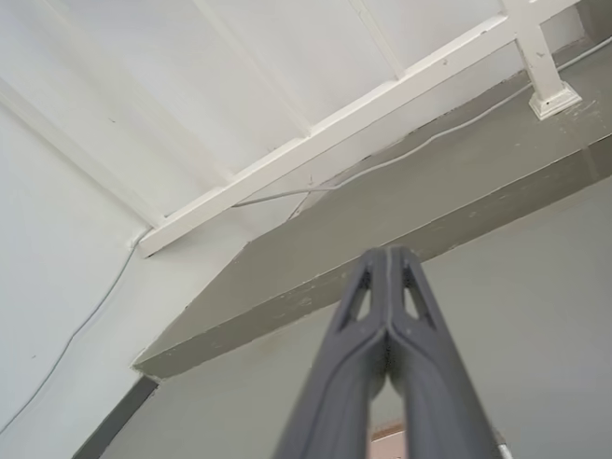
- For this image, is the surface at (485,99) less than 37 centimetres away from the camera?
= no
